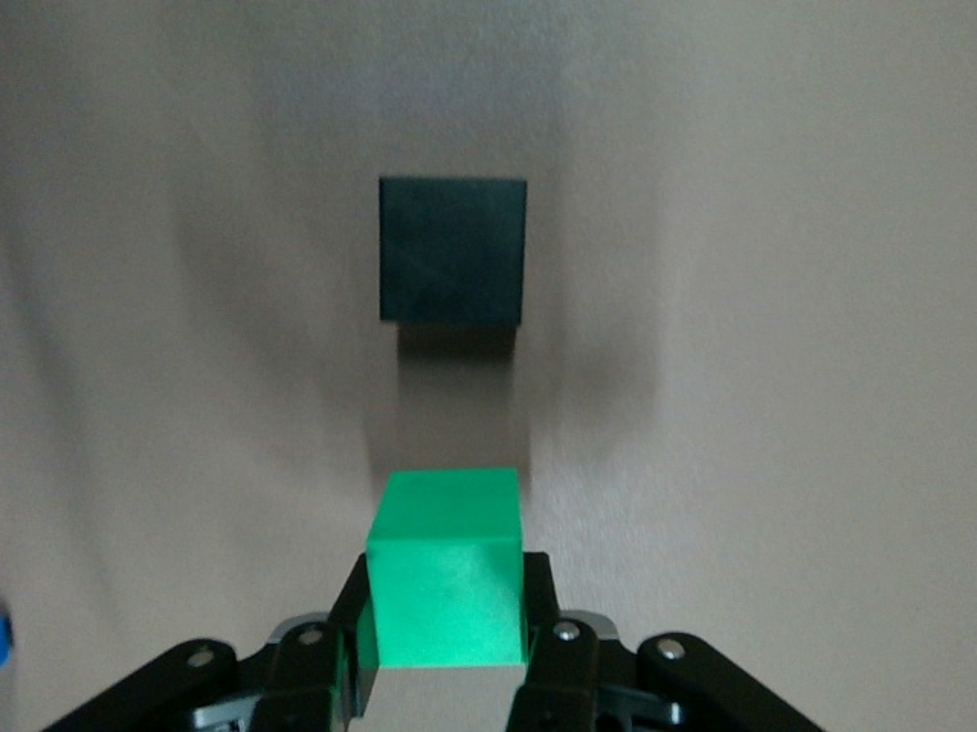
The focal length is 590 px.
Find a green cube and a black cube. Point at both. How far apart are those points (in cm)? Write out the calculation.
Green cube: at (446, 587), depth ≈ 13.0 cm
Black cube: at (454, 249), depth ≈ 13.6 cm
Gap across the image ≈ 7.6 cm
Depth gap = 13.6 - 13.0 = 0.6 cm
Straight-line distance = sqrt(gap across the image^2 + depth gap^2) = sqrt(7.6^2 + 0.6^2) = 7.6 cm
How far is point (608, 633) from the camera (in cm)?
13.2
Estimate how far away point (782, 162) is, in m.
0.165
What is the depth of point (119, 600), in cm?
19.8
